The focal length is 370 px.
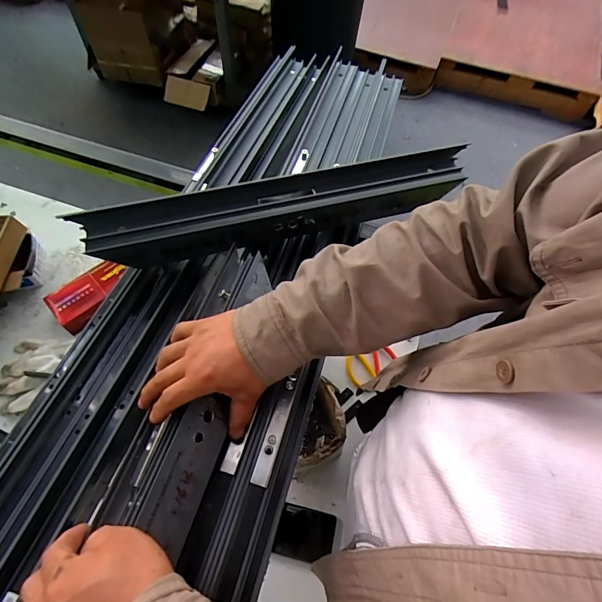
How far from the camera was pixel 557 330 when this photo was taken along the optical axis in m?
0.200

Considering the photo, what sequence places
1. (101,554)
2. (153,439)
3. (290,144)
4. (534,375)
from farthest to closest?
(290,144)
(153,439)
(101,554)
(534,375)

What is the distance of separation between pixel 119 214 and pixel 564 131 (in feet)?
8.918

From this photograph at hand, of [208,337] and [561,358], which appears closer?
[561,358]

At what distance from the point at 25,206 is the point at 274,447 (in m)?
0.842

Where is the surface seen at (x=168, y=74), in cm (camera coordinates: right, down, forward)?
(-61.3, -104.7, 172.8)

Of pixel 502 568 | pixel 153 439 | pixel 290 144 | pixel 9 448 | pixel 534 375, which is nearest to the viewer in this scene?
pixel 502 568

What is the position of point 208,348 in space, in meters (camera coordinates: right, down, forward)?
(-0.090, 0.046, 0.361)

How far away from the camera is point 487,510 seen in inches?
8.39

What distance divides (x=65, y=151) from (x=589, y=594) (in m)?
0.870

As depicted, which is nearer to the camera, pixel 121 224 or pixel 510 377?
pixel 510 377

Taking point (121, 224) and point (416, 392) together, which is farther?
point (121, 224)

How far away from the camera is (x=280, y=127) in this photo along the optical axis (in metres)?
0.832

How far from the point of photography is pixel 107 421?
0.439 meters

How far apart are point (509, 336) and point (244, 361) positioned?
225mm

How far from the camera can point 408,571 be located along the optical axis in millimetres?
251

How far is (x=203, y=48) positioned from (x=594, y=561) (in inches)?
87.22

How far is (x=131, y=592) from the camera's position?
0.873 feet

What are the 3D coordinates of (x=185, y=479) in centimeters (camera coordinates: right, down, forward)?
(-10.9, 16.9, 35.4)

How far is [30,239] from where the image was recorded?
80.9 centimetres

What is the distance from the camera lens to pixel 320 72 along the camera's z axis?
0.823 m

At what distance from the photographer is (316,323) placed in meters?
0.342

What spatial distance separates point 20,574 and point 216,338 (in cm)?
30.0
